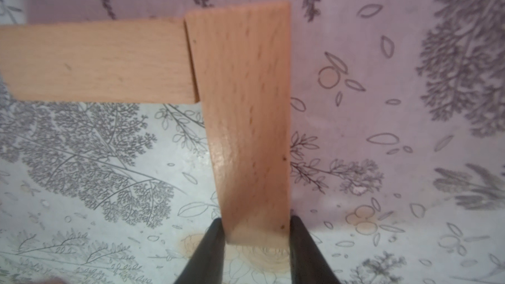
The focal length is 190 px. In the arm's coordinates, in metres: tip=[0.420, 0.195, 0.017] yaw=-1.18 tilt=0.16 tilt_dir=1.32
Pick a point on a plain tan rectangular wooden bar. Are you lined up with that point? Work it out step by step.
Plain tan rectangular wooden bar: pixel (122, 61)
Spot straight below the gripper: (256, 230)
Offset right in the image ≈ -0.043 m
Offset up in the image ≈ 0.077 m
Image right, in the arm's axes = (cos(yaw), sin(yaw)) = (cos(-1.18), sin(-1.18)) = (0.381, -0.925)
Image up, in the arm's axes = (-sin(yaw), cos(yaw)) = (0.925, 0.381)
Move = offset right × image right + offset up × image up = -0.043 × (0.381, -0.925) + 0.077 × (0.925, 0.381) = (0.055, 0.069) m
Target = tip + move = (0.420, 0.195) + (0.055, 0.069) = (0.475, 0.264) m
Distance to move = √(0.055² + 0.069²) = 0.088 m
Lined up (within 0.02 m)? 0.088 ≥ 0.02, so no
